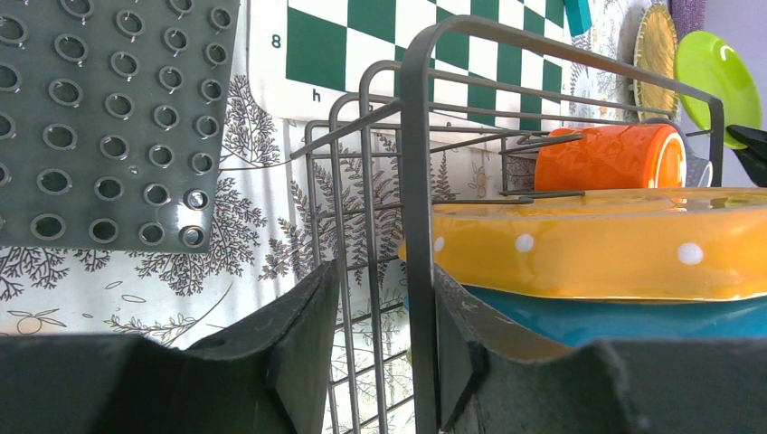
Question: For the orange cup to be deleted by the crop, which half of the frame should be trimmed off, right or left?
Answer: right

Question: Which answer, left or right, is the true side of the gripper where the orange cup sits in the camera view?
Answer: right

